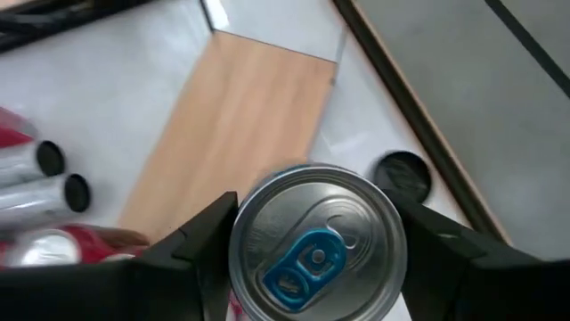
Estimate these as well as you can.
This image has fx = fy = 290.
The distance from the fingertips to the can at (319, 251) is 29 mm.
